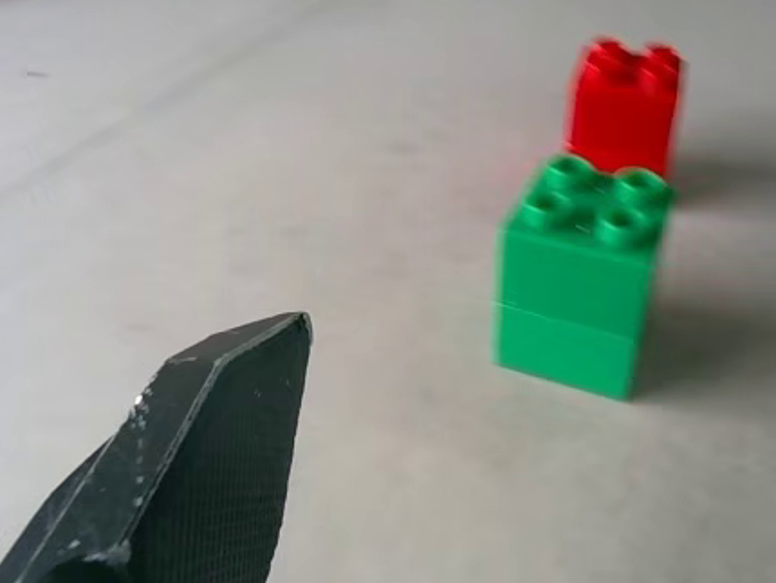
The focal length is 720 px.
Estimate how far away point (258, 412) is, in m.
0.082
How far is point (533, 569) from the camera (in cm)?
13.0
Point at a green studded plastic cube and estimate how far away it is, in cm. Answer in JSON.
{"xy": [583, 235], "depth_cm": 14.7}
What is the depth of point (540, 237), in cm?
14.5
